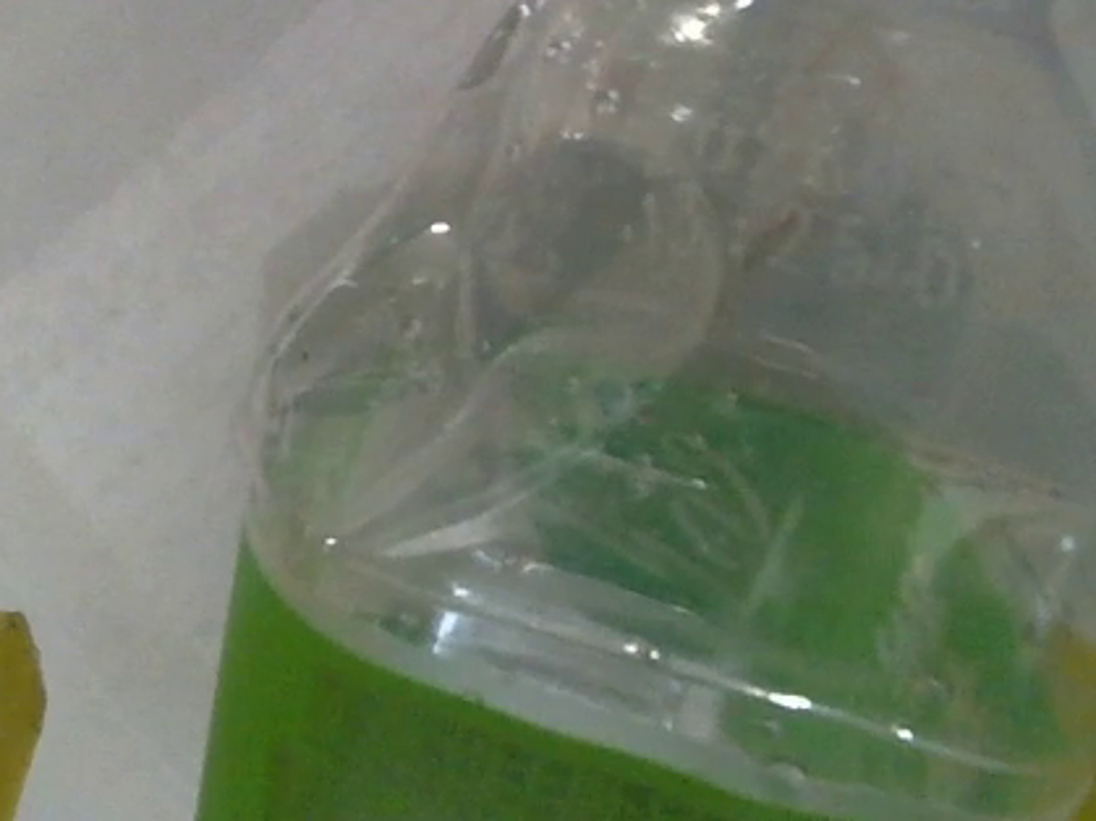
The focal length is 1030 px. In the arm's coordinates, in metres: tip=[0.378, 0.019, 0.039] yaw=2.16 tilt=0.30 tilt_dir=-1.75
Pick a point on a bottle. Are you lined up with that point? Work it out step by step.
Bottle: pixel (639, 283)
Going straight down, the gripper lands at: (528, 539)
Gap right in the image ≈ 0.011 m
Gap up in the image ≈ 0.033 m
Image right, in the arm's axes = (cos(yaw), sin(yaw)) = (cos(2.16), sin(2.16)) = (-0.556, 0.831)
Image up, in the arm's axes = (-sin(yaw), cos(yaw)) = (-0.831, -0.556)
Move = gap right × image right + gap up × image up = 0.011 × (-0.556, 0.831) + 0.033 × (-0.831, -0.556) = (-0.034, -0.009) m
New position = tip + move = (0.378, 0.019) + (-0.034, -0.009) = (0.344, 0.010) m
Distance to move = √((-0.034)² + (-0.009)²) = 0.035 m
Lined up (within 0.02 m)? 0.035 ≥ 0.02, so no
